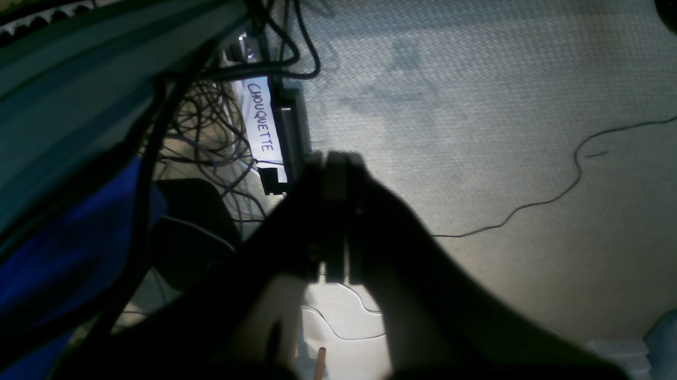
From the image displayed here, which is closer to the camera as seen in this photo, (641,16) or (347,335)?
(641,16)

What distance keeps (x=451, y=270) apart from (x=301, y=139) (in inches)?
23.37

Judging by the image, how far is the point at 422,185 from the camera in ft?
2.494

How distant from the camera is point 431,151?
69.9 cm

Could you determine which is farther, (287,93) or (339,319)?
(339,319)

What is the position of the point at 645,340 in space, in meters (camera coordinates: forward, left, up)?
(1.224, -1.264, -0.621)

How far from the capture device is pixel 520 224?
0.837m

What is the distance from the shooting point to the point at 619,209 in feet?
2.636

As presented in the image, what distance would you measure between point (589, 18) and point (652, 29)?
129mm

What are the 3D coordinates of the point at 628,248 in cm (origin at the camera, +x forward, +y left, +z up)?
(89.2, -86.0, -17.3)

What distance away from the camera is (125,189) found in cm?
15.8

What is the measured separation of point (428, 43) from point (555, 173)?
458 millimetres

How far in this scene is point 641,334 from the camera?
119.3cm

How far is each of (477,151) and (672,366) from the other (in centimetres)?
129.6

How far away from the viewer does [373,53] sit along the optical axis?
0.573 meters

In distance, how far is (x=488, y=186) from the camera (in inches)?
29.97

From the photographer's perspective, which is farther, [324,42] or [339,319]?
[339,319]

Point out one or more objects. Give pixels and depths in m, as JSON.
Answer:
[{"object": "white hand-lettered label", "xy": [260, 126], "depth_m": 0.589}]
